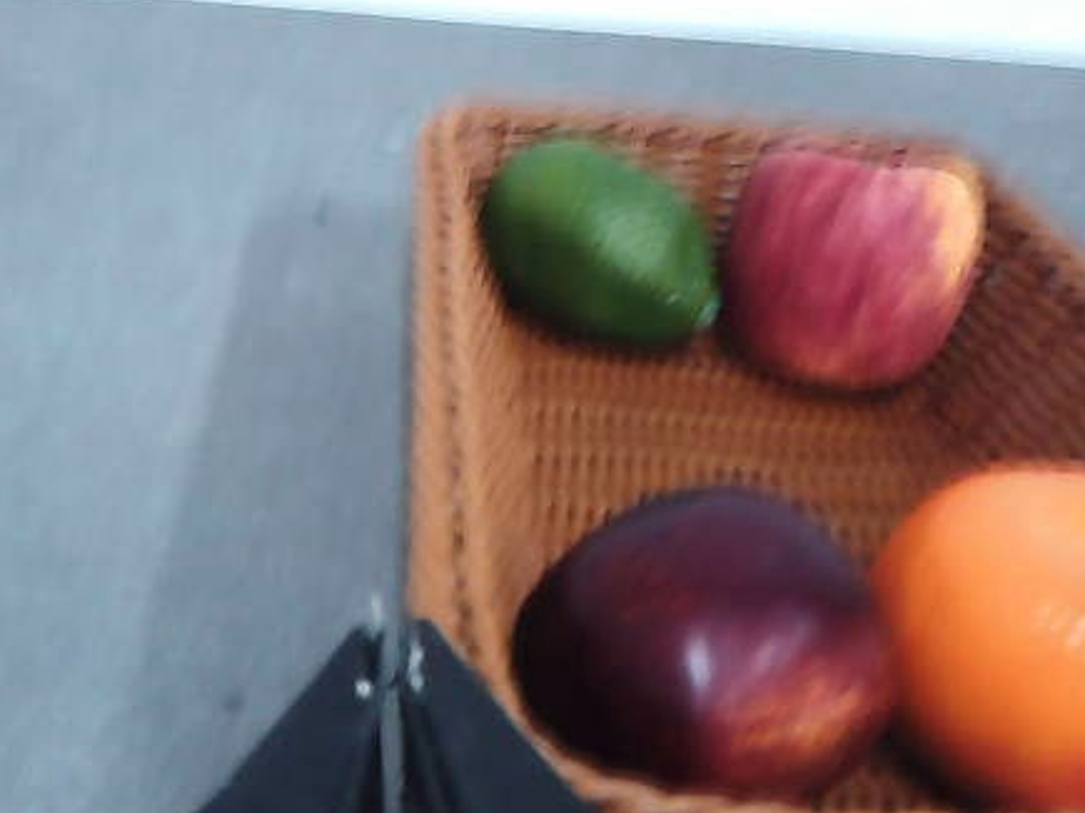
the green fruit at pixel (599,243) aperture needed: 5.8 cm.
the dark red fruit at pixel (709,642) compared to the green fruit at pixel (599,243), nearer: The dark red fruit.
